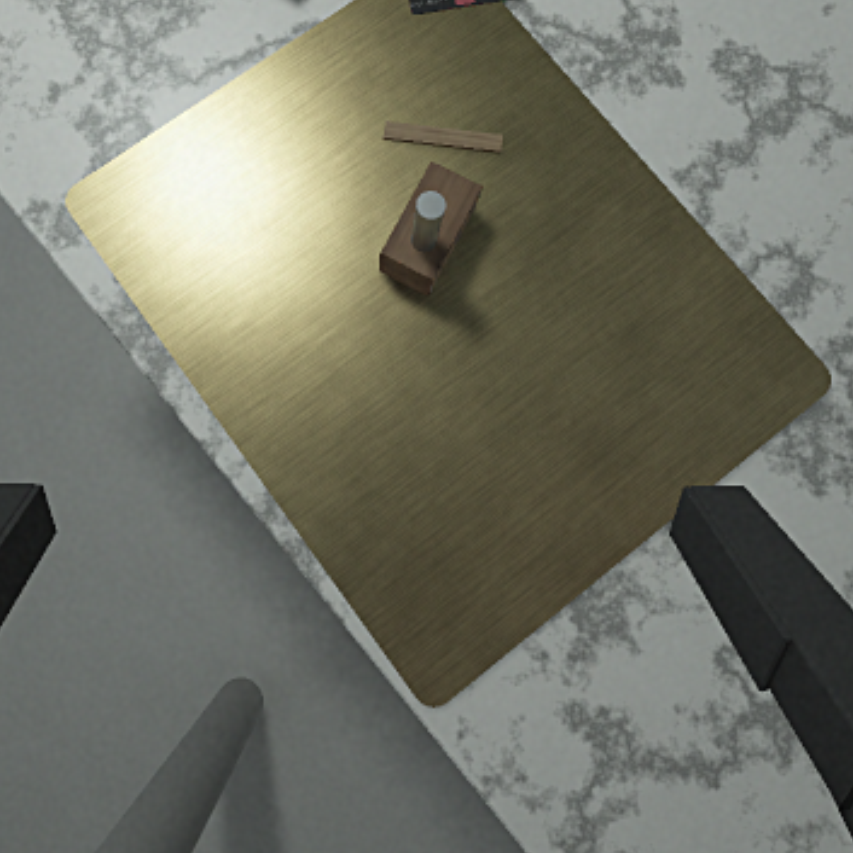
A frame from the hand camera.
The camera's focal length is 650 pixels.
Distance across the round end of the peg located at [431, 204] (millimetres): 16
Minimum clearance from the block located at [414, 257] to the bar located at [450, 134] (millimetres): 30
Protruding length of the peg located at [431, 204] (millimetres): 51
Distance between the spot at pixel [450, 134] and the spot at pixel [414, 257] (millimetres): 111
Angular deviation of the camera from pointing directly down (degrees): 8
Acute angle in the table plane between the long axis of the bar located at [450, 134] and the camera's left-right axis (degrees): 7
